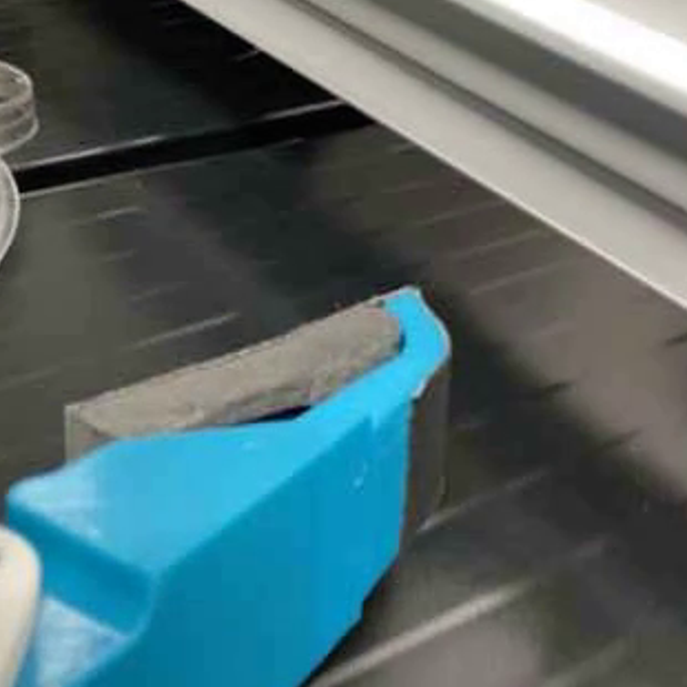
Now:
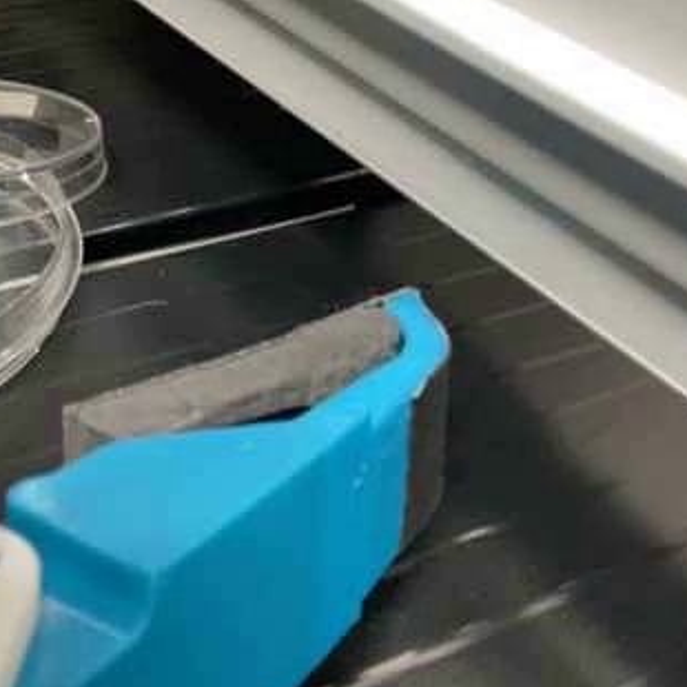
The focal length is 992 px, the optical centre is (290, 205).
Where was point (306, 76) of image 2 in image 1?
[262, 11]
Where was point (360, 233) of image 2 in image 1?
[307, 160]
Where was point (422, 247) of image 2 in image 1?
[361, 170]
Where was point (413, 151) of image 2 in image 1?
[355, 68]
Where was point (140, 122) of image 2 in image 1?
[106, 70]
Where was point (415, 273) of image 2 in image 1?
[356, 190]
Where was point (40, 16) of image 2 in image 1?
out of view
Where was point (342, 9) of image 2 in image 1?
out of view
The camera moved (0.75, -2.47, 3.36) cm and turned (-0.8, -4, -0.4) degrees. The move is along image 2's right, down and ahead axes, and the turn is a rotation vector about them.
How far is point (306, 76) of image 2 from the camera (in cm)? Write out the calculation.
Same point in image 1: (262, 11)
Lens distortion: small
Corrected for the turn = (262, 11) rotated by (0.8, 4, 0.4) degrees = (333, -3)
Parallax in y = -3 - 76 = -79 px
Pixels from centre = -3 - 205 = -208 px
Depth = (focal length * move down - pixels from centre * move ahead) / parallax = (992 * (-2.47) - (-208) * 3.36) / (-79) = (-2450.24 - (-698.88)) / (-79) = -1751.36 / (-79) = 22.2 cm
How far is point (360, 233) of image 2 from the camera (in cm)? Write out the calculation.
Same point in image 1: (307, 160)
Lens distortion: small
Corrected for the turn = (307, 160) rotated by (0.8, 4, 0.4) degrees = (377, 146)
Parallax in y = 146 - 233 = -87 px
Pixels from centre = 146 - 205 = -59 px
Depth = (focal length * move down - pixels from centre * move ahead) / parallax = (992 * (-2.47) - (-59) * 3.36) / (-87) = (-2450.24 - (-198.24)) / (-87) = -2252 / (-87) = 25.9 cm
